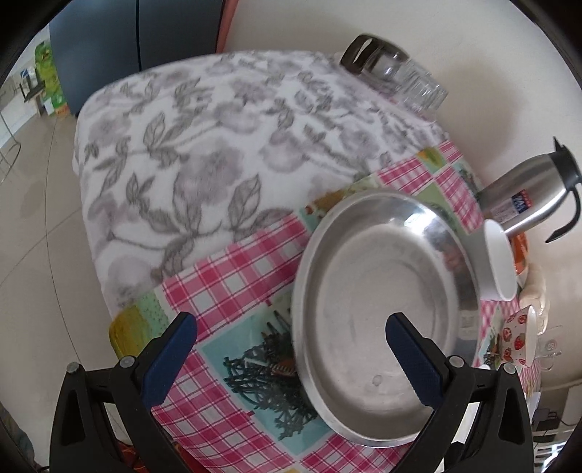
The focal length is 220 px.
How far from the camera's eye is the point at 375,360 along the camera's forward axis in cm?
16.6

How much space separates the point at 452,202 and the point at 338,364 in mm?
306

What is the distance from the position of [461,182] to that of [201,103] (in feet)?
1.50

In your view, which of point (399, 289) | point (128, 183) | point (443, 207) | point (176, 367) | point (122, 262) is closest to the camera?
point (176, 367)

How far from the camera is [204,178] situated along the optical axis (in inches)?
7.05

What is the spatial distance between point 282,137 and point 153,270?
0.18 m

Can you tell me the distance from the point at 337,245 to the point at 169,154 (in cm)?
17.8

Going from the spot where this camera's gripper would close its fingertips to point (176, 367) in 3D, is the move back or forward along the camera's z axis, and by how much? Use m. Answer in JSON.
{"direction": "back", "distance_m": 0.054}

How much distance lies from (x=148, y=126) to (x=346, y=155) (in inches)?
9.08

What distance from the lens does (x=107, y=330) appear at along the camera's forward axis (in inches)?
4.61

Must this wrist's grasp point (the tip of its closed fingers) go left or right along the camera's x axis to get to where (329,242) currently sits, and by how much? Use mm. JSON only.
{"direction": "right", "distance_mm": 30}

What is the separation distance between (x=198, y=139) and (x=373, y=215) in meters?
0.19

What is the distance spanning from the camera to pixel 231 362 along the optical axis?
132 millimetres

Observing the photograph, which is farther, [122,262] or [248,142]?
[248,142]

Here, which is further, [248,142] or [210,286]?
[248,142]

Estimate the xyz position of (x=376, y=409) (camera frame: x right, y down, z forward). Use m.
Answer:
(0.076, 0.139, 0.148)

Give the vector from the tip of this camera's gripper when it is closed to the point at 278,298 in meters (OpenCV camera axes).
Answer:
(-0.008, 0.000, 0.029)

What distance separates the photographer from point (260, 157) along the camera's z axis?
7.97 inches

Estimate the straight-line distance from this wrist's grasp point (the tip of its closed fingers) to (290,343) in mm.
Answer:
36

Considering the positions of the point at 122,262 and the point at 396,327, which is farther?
the point at 122,262

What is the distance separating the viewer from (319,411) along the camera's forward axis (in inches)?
4.37

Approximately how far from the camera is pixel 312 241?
150mm

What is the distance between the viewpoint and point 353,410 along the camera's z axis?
0.14 m

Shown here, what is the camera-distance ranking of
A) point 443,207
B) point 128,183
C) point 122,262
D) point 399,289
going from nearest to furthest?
point 122,262
point 128,183
point 399,289
point 443,207

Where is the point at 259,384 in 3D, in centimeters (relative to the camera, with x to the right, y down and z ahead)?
(-2.1, 9.1, 13.2)

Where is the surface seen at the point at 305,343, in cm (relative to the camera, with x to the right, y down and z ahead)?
(0.9, 5.6, 12.5)

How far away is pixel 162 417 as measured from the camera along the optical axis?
4.15 inches
